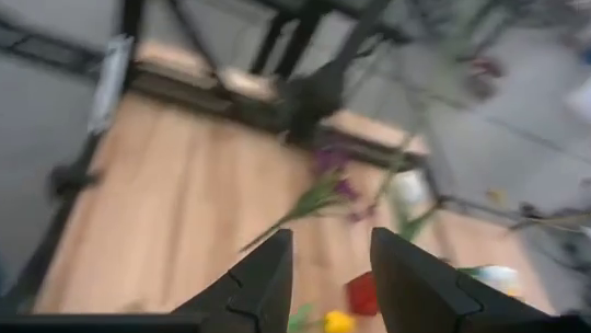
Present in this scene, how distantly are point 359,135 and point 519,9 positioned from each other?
15.537 ft

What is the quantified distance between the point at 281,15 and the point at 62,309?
972 mm

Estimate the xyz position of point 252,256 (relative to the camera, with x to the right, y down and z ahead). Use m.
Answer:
(-0.010, 0.021, 0.083)

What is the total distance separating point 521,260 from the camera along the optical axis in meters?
0.615

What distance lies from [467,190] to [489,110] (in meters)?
1.628

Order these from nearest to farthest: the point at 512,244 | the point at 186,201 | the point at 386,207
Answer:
the point at 186,201
the point at 512,244
the point at 386,207

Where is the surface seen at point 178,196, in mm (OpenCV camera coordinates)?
(-185, 48, 564)

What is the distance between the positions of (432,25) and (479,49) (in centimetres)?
66.0

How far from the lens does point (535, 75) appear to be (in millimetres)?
4902

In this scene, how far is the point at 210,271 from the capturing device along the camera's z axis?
508mm

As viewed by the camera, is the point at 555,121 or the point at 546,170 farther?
the point at 555,121

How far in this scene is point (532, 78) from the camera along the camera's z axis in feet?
15.886

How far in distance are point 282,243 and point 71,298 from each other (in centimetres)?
43.3

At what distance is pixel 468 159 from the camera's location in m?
2.989

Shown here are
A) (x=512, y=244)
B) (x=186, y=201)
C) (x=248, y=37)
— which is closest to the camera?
(x=186, y=201)

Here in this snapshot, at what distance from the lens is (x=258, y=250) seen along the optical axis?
0.287 feet

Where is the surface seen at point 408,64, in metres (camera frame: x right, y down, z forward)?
(1.195, -1.076, 3.772)

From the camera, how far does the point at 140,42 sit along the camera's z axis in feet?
1.958

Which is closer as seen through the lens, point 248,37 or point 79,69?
point 79,69

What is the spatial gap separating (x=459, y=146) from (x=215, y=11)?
2.280 metres

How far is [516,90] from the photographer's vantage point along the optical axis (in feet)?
15.121

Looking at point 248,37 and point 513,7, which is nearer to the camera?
point 248,37

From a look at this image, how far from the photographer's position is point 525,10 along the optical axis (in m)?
4.450
